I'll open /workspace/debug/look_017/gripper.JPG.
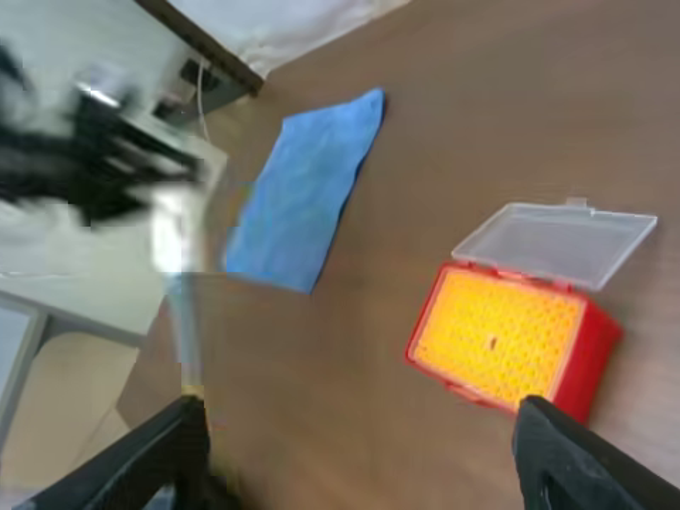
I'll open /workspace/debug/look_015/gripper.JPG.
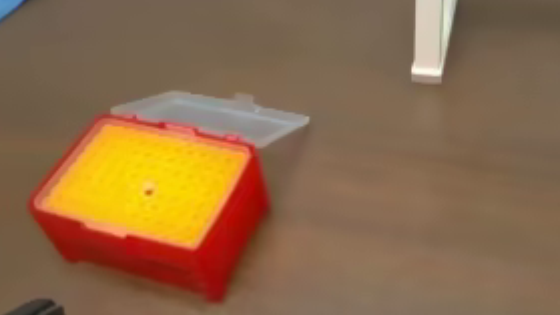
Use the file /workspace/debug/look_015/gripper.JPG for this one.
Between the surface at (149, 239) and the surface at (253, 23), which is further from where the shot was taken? The surface at (253, 23)
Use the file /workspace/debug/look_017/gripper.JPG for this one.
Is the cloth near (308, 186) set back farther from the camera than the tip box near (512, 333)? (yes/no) Yes
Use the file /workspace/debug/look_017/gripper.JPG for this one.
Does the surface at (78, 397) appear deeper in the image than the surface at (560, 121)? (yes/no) Yes
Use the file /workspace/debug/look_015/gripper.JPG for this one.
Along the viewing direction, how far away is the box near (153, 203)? 0.418 m
